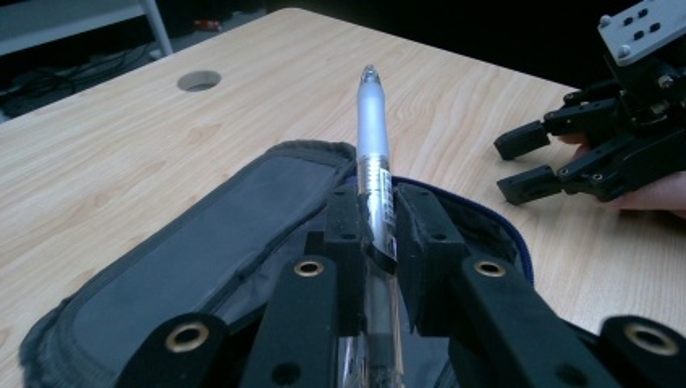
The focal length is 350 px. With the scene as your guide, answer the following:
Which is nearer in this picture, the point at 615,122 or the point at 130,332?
the point at 130,332

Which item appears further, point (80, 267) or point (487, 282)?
point (80, 267)

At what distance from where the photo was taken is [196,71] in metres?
0.429

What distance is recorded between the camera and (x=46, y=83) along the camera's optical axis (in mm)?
1568

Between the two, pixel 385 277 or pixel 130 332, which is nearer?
pixel 385 277

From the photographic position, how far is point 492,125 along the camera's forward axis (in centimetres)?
35.3

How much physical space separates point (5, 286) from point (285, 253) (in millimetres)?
188

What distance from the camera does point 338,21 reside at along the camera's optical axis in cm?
53.6

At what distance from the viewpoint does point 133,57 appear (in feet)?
5.761

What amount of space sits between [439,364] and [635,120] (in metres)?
0.200

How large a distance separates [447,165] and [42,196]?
0.339m

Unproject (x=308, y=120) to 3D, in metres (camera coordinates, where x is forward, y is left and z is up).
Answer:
(0.358, 0.036, 0.075)

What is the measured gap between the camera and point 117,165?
1.017 feet

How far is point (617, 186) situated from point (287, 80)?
0.335 m

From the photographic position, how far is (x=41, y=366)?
0.180 meters

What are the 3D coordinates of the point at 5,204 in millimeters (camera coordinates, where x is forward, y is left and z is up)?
(278, 269, -8)

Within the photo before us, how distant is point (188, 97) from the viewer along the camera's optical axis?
15.21 inches

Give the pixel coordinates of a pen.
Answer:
(372, 152)
